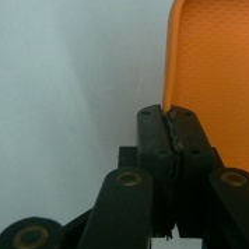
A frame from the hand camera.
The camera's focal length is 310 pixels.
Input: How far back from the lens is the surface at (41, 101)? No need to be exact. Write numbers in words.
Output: Fifteen centimetres.
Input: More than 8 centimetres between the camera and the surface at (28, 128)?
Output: Yes.
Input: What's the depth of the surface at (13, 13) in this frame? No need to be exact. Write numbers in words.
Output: Fifteen centimetres.
